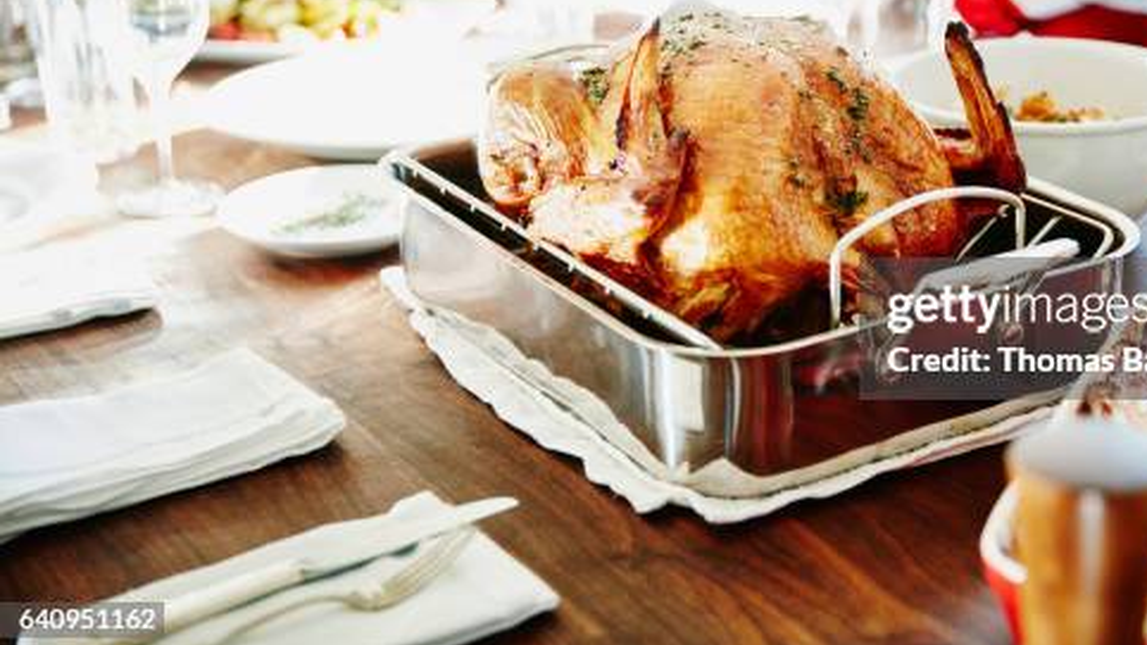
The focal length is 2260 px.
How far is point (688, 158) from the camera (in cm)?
138.7
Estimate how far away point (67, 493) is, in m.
1.310
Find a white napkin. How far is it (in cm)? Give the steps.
Location: (624, 467)
Opposite edges: (415, 329), (1043, 420)
Apparent span = √((1043 − 415)² + (420 − 329)²) = 635 px
Actual span ≈ 39.3 cm
Distance = focal length × actual span / apparent span = 2260 × 39.3 / 635 = 139.9 cm
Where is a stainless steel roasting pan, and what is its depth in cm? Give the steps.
Location: (684, 379)
Opposite edges: (412, 286), (1055, 393)
Apparent span = √((1055 − 412)² + (393 − 286)²) = 652 px
Actual span ≈ 38.8 cm
Distance = focal length × actual span / apparent span = 2260 × 38.8 / 652 = 134.5 cm
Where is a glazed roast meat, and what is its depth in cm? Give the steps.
Location: (731, 160)
Opposite edges: (484, 160), (1017, 160)
Apparent span = 1017 − 484 = 533 px
Actual span ≈ 33.5 cm
Distance = focal length × actual span / apparent span = 2260 × 33.5 / 533 = 142.0 cm
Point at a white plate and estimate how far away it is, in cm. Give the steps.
Location: (405, 27)
Opposite edges: (198, 60), (496, 8)
Apparent span = √((496 − 198)² + (60 − 8)²) = 303 px
Actual span ≈ 30.6 cm
Distance = focal length × actual span / apparent span = 2260 × 30.6 / 303 = 228.2 cm
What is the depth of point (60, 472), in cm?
132.8
